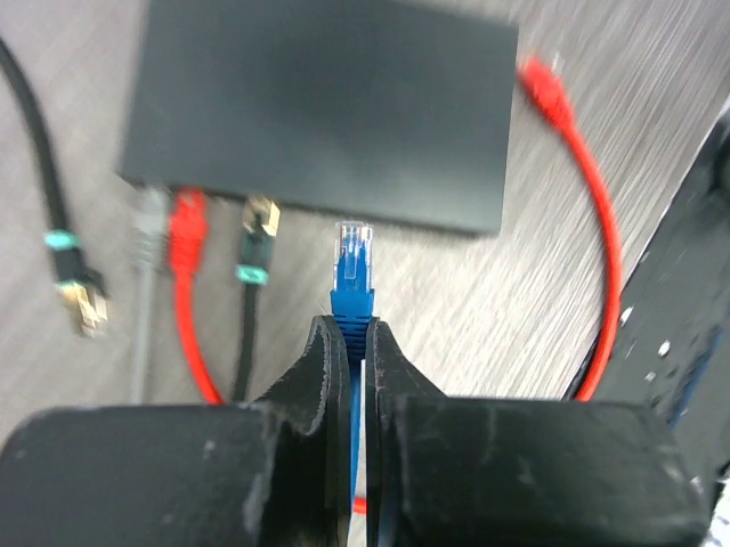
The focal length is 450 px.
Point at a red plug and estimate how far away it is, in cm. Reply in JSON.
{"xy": [541, 84], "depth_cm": 22.4}
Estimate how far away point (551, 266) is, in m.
0.227
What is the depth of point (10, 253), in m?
0.181
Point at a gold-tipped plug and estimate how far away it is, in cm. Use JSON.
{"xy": [84, 301], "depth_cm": 17.6}
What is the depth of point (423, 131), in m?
0.193
